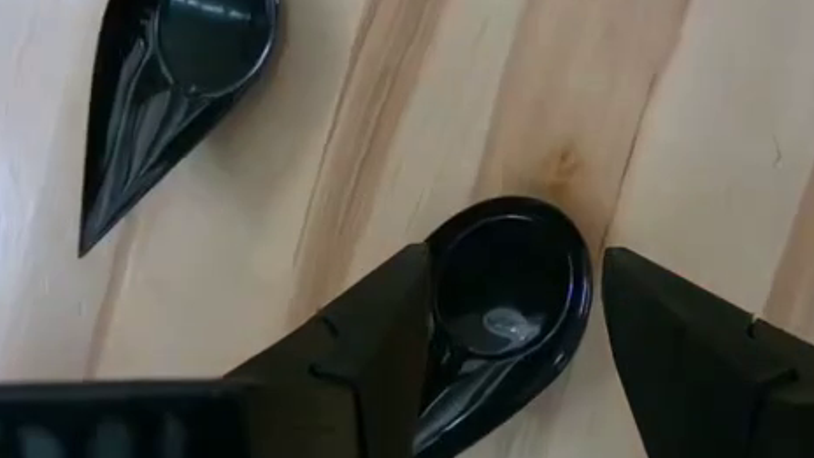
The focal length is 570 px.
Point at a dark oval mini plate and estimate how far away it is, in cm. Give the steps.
Position in the image: (509, 255)
Edge pixels: (499, 425), (513, 197)
Size in the image = sqrt((513 - 499)^2 + (425 - 197)^2) = 228 px
Real size: about 6.1 cm
Distance from the camera = focal length * real size / size in the image = 570 * 6.1 / 228 = 15.2 cm
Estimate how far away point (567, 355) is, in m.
0.150
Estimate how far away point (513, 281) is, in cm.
14.9
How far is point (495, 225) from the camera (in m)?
0.152
